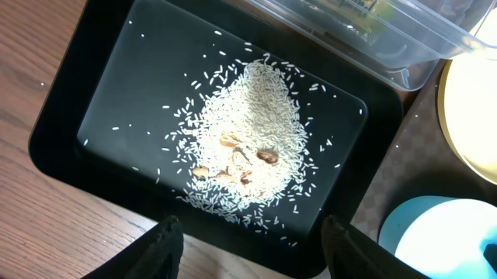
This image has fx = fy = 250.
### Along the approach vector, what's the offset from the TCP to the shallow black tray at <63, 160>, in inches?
In the gripper's forward direction, the gap from the tips to the shallow black tray at <63, 160> measures 4.8 inches.

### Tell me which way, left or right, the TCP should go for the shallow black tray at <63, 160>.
The lateral correction needed for the shallow black tray at <63, 160> is to the left.

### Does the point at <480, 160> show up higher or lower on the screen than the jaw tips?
The point at <480, 160> is higher in the image.

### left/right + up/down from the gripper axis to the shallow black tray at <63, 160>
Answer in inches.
To line the gripper up with the shallow black tray at <63, 160> in its own frame, it should move 6.5 inches to the left and 1.6 inches down.

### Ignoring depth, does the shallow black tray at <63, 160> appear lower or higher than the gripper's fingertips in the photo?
In the photo, the shallow black tray at <63, 160> appears higher than the gripper's fingertips.

